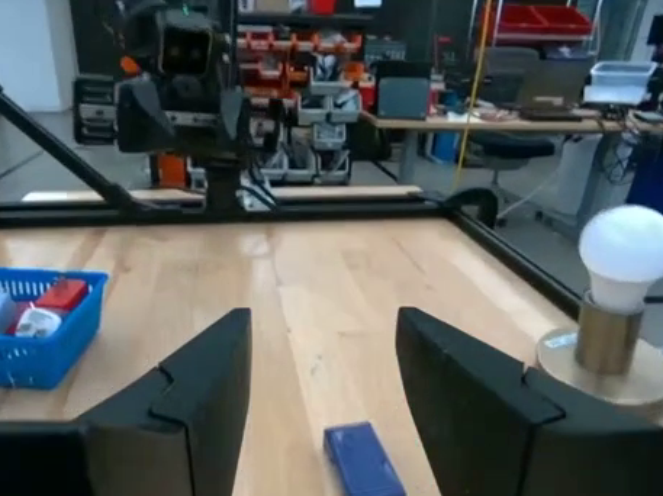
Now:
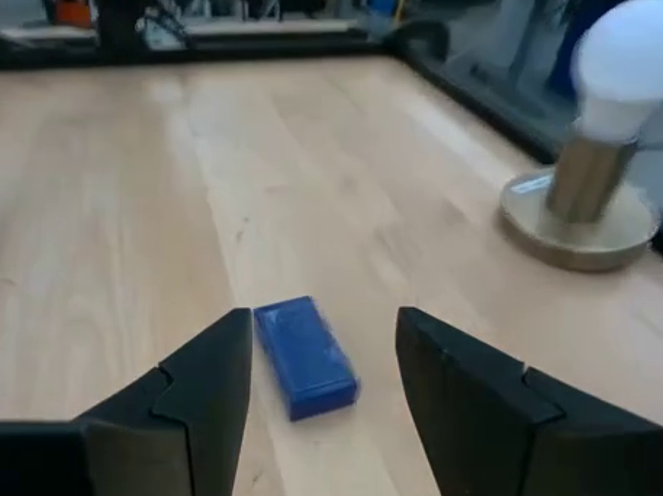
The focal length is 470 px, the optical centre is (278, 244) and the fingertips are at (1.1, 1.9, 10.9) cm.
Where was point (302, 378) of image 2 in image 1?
[360, 483]
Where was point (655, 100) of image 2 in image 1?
[648, 282]
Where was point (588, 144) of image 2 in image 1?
[601, 312]
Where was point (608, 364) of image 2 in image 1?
out of view
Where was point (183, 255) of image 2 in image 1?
[269, 384]
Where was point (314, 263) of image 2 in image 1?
[374, 396]
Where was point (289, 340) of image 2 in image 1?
[351, 454]
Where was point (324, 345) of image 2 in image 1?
[379, 461]
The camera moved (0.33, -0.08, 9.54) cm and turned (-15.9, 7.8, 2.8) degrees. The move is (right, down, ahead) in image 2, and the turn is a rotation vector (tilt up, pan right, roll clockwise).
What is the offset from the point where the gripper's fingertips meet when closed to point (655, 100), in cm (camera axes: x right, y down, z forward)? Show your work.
In image 1: (648, 282)
Lens distortion: small
With the camera's turn undone = (648, 282) rotated by (15.9, -7.8, -2.8) degrees = (558, 137)
Shift in x = 558 - 655 = -97 px
Pixels from centre = 558 - 278 = 280 px
Depth = (focal length * move right - pixels from centre * move ahead) / shift = (470 * 0.33 - 280 * 9.54) / (-97) = (155.1 - 2671.2) / (-97) = -2516.1 / (-97) = 25.9 cm
Right of the camera ~ 21.0 cm
Down from the camera ~ -8.0 cm
From the fingertips = (right, down, depth) - fingertips = (21.0, -8.0, 25.9) - (1.1, 1.9, 10.9) = (19.9, -9.9, 15.0) cm
Would closing now pinch that exact spot? no
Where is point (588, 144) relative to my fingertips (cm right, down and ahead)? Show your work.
In image 1: (601, 312)
Lens distortion: small
With the camera's turn undone = (601, 312) rotated by (15.9, -7.8, -2.8) degrees = (515, 167)
Shift in x = 515 - 588 = -73 px
Pixels from centre = 515 - 278 = 237 px
Depth = (focal length * move right - pixels from centre * move ahead) / shift = (470 * 0.33 - 237 * 9.54) / (-73) = (155.1 - 2260.98) / (-73) = -2105.88 / (-73) = 28.8 cm
Right of the camera ~ 19.2 cm
Down from the camera ~ -6.2 cm
From the fingertips = (right, down, depth) - fingertips = (19.2, -6.2, 28.8) - (1.1, 1.9, 10.9) = (18.1, -8.1, 17.9) cm
Would closing now pinch that exact spot? no
